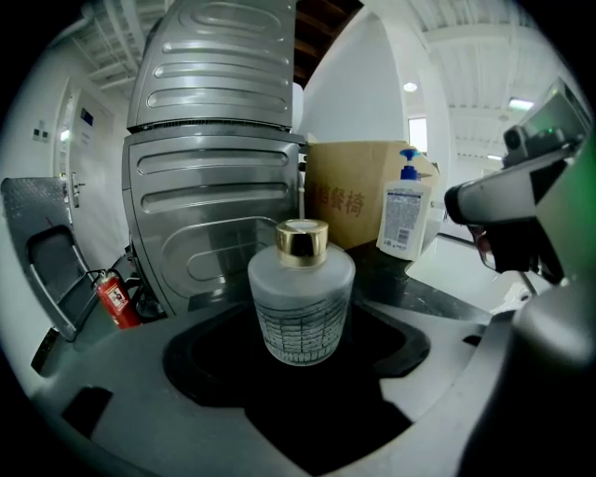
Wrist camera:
Distance of point [394, 148] from the lens?

34.3 cm

What is the true 3D distance from point [407, 222] to point [301, 106]?

197.8 cm

Which one's nearer, point [407, 222] or point [235, 115]?

Point [407, 222]

Which of point [227, 143] and point [274, 201] is the camera farther from?

Point [274, 201]

Of point [301, 106] and point [363, 254], which has the smaller depth?

Point [363, 254]

Point [274, 201] from point [394, 148], distance?

41.2 cm

Please determine how far apart point [363, 254] and point [235, 115] are.

45.8 cm

